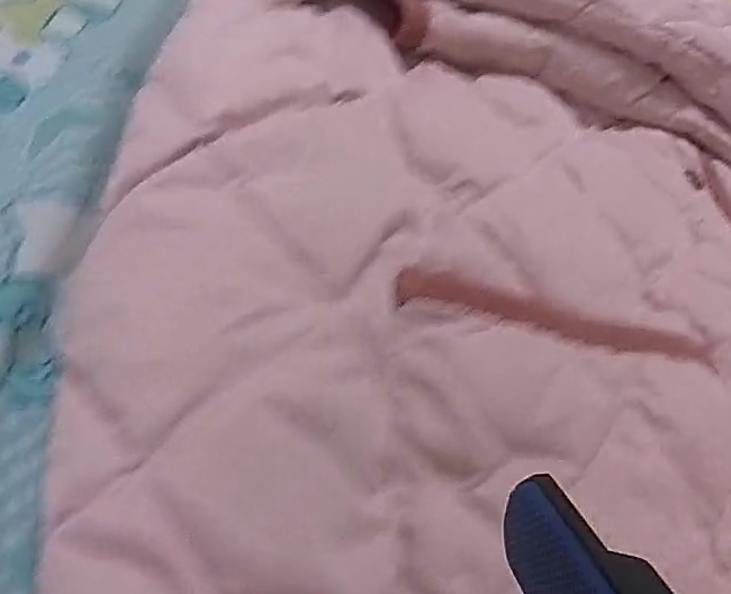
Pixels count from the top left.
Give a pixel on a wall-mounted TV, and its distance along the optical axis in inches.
I can't tell, because I don't see any wall-mounted TV.

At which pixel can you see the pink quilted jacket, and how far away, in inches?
424,368, 7.4 inches

